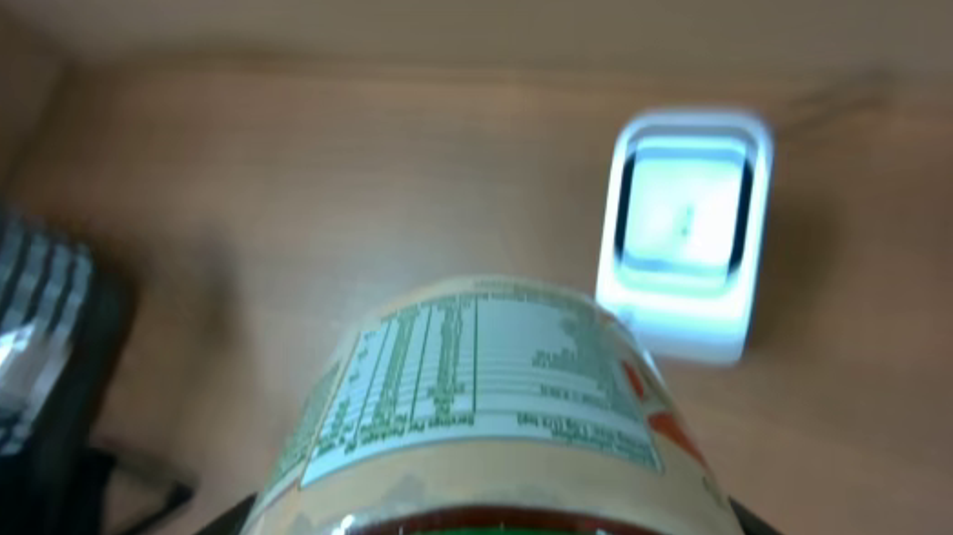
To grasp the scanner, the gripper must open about 9.0 cm.
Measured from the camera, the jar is 5.9 cm away.
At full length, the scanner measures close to 14.9 cm.
